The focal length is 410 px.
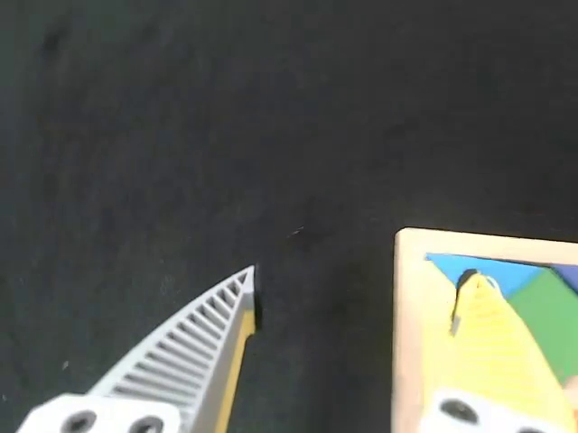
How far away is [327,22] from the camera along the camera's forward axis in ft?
0.737

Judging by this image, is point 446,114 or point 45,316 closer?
point 45,316

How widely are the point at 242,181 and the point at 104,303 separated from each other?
83 millimetres

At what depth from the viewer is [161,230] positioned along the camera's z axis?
19.3 centimetres

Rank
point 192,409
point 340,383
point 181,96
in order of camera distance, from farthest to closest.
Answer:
point 181,96 > point 340,383 > point 192,409

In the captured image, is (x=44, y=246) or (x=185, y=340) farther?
(x=44, y=246)

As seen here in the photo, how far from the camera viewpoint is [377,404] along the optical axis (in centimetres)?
16.5

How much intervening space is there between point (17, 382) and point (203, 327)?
0.124 meters

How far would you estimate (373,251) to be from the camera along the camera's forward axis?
0.184 meters

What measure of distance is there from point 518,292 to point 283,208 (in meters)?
0.106

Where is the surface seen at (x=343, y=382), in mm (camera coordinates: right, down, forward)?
(26, 70, 168)

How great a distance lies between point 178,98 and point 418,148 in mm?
124

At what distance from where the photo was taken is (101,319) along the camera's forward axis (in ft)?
0.593

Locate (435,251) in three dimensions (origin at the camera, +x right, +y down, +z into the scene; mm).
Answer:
(68, 17, 180)

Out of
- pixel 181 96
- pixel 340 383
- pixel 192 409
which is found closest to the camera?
pixel 192 409

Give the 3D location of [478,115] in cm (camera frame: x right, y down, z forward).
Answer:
(9.8, -4.7, 20.2)

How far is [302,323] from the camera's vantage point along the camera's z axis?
0.176 metres

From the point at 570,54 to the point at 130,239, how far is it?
0.782 feet

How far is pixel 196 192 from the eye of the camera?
198 mm

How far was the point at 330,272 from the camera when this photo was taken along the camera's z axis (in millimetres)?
182

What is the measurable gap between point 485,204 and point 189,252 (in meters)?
0.137

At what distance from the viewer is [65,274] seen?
188 millimetres

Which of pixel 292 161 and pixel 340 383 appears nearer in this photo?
pixel 340 383
